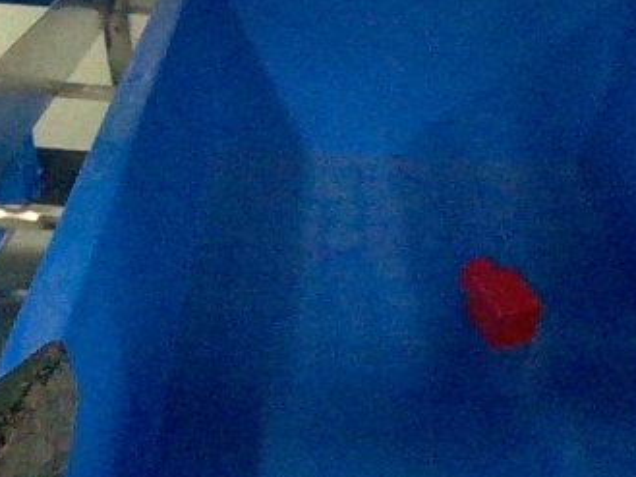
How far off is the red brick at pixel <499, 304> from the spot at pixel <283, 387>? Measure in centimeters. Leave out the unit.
14.3
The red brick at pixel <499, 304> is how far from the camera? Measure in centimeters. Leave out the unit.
48.6
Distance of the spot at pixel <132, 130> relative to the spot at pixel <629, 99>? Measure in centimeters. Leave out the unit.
39.8
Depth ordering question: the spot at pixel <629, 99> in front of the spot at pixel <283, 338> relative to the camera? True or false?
False.
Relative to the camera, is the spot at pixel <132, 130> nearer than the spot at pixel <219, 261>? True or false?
True.
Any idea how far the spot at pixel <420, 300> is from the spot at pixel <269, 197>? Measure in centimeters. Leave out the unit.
15.2
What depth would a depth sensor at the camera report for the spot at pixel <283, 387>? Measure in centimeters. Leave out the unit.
47.0
